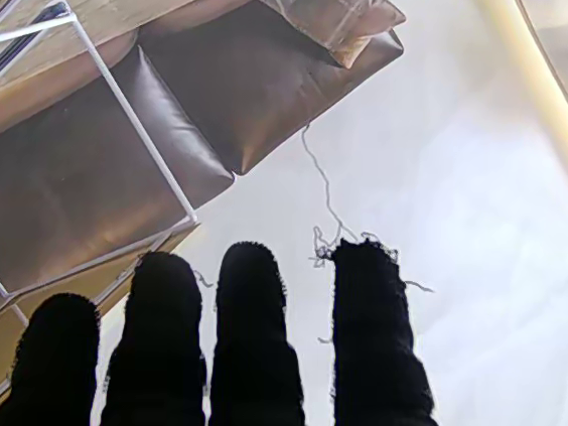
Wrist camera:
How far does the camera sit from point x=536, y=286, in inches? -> 36.5 inches
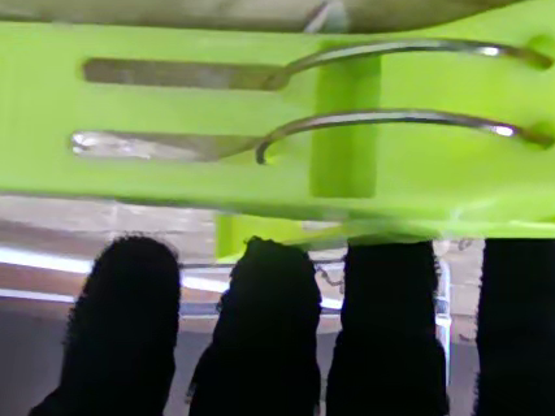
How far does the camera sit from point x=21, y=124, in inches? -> 4.4 inches
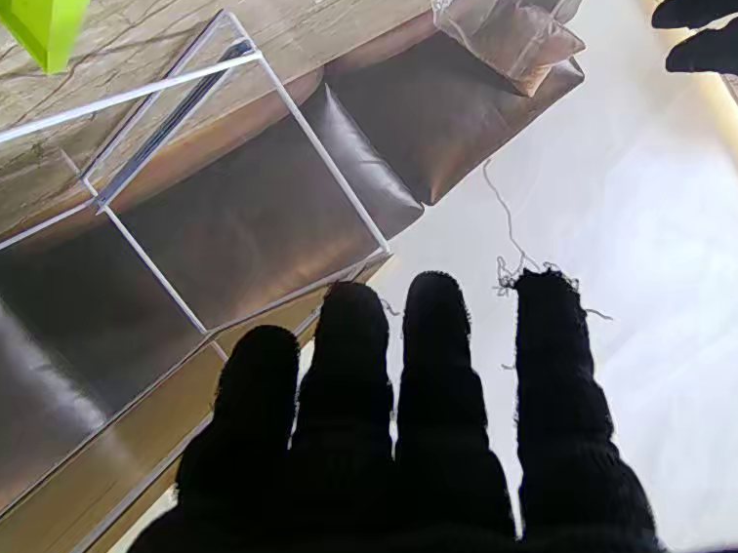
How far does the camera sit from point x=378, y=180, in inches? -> 26.7 inches
